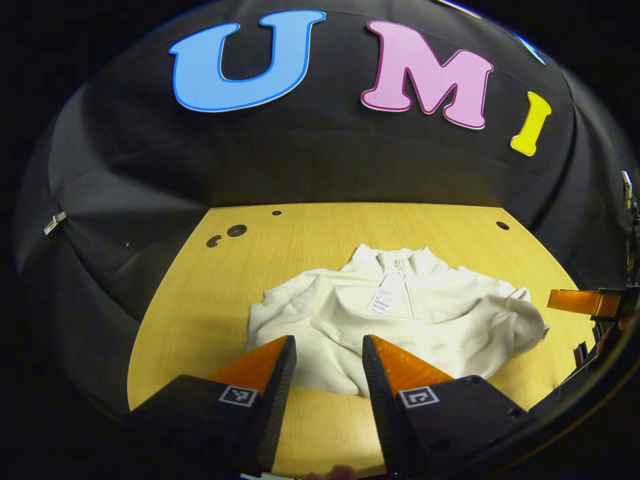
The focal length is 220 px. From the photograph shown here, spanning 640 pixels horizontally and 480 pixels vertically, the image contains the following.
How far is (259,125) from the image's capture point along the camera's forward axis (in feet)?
1.133

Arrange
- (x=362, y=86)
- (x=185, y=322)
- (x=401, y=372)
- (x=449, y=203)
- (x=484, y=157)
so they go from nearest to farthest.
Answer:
1. (x=401, y=372)
2. (x=362, y=86)
3. (x=185, y=322)
4. (x=484, y=157)
5. (x=449, y=203)

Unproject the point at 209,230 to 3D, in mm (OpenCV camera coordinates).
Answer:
(-311, -32, 540)

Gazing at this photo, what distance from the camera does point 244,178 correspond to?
1.595 ft

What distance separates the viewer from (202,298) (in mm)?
357

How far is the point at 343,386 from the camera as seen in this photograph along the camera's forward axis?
21.9 cm

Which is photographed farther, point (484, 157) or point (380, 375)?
point (484, 157)

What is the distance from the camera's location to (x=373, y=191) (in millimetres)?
549

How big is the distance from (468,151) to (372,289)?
17.03 inches

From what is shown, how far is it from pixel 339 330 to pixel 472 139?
0.526m

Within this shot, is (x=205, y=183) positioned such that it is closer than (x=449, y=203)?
Yes

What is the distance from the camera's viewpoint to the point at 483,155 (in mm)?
380

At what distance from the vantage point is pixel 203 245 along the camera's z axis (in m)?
0.489

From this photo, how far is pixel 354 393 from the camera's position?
211mm

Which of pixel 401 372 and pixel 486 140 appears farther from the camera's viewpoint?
pixel 486 140

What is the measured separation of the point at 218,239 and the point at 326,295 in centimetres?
33.4

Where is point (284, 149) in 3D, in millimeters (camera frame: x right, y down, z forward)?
(-78, -220, 413)

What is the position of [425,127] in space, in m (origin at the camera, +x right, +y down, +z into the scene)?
(0.211, -0.265, 0.341)

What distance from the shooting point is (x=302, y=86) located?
0.262 m

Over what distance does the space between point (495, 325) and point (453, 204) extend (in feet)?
1.623

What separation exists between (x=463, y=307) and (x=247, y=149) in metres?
0.566

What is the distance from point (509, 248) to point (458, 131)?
406mm

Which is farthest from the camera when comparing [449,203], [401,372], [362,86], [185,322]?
[449,203]
